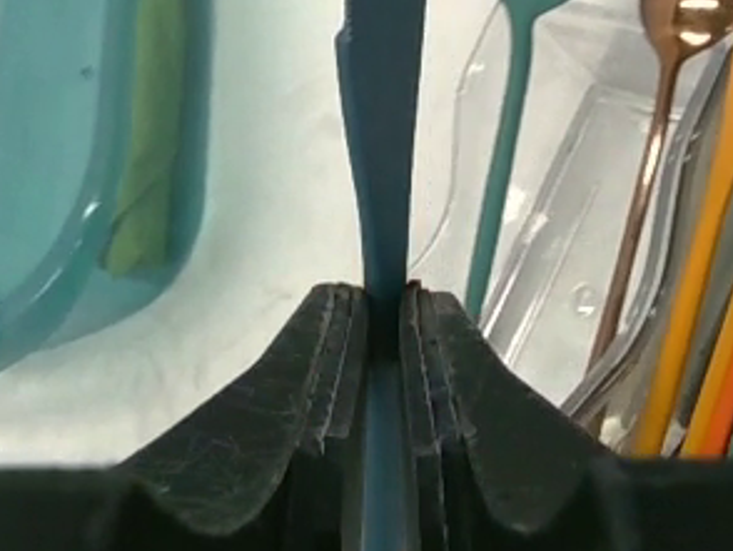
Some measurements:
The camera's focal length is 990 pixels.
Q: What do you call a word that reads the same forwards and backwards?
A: It is called a palindrome.
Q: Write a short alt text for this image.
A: Gripper holding a dark teal utensil between a teal container and a clear tray of colourful utensils.
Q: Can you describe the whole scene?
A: Two dark gripper fingers hold a dark blue-teal, knife-like utensil upright in the middle of the view. On the left is a teal container with a green item in it, and on the right is a clear plastic tray with teal, copper-coloured and orange utensils in or near it. The surface underneath is white.
Q: Estimate depth: the dark teal knife located at (392, 26).
A: Around 0.123 meters.
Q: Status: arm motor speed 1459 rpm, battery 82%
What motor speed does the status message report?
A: The reported motor speed is 1459 rpm.
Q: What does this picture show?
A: A dark gripper is holding a dark blue-teal utensil that looks like a knife above a white surface, with containers and other utensils around it.
